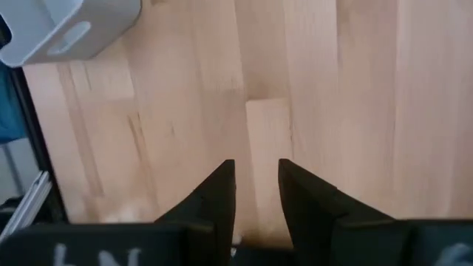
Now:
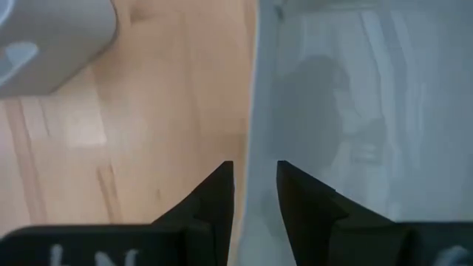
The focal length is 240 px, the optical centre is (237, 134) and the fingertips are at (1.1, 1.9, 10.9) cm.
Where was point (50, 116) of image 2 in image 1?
[92, 77]
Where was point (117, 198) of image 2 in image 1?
[143, 137]
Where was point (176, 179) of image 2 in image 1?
[185, 122]
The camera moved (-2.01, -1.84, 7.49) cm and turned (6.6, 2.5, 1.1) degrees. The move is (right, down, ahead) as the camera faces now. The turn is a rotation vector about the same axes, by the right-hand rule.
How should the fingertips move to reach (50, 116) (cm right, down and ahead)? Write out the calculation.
Same point in image 1: (92, 77)
Lens distortion: small
With the camera's turn undone = (92, 77) rotated by (-6.6, -2.5, -1.1) degrees = (80, 107)
Shift in x = 80 − 50 = 30 px
Pixels from centre = 80 − 237 = -157 px
Depth = (focal length × move right − pixels from centre × move ahead) / shift = (240 × (-2.01) − (-157) × 7.49) / 30 = (-482.4 − (-1175.93)) / 30 = 693.53 / 30 = 23.1 cm
Right of the camera ≈ -18.2 cm
Down from the camera ≈ -1.7 cm
Offset = (right, down, depth) − fingertips = (-18.2, -1.7, 23.1) − (1.1, 1.9, 10.9) = (-19.3, -3.6, 12.2) cm
Between the fingers? no
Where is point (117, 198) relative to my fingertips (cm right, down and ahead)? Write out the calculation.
Same point in image 1: (143, 137)
Lens distortion: small
With the camera's turn undone = (143, 137) rotated by (-6.6, -2.5, -1.1) degrees = (130, 167)
Shift in y = 167 − 198 = -31 px
Pixels from centre = 167 − 134 = 33 px
Depth = (focal length × move down − pixels from centre × move ahead) / shift = (240 × (-1.84) − 33 × 7.49) / (-31) = (-441.6 − 247.17) / (-31) = -688.77 / (-31) = 22.2 cm
Right of the camera ≈ -11.3 cm
Down from the camera ≈ 6.0 cm
Offset = (right, down, depth) − fingertips = (-11.3, 6.0, 22.2) − (1.1, 1.9, 10.9) = (-12.4, 4.1, 11.3) cm
Between the fingers? no
